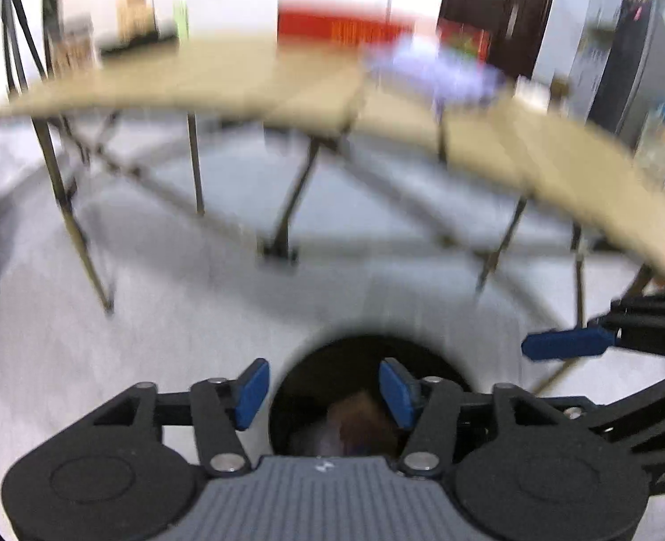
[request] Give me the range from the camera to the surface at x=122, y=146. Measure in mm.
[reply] 1161 mm.
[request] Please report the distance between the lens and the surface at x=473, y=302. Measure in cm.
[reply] 79.1 cm.
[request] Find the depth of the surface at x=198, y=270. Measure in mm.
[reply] 745 mm.
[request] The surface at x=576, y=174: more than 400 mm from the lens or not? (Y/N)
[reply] N.
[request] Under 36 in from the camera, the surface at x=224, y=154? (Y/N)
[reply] N.
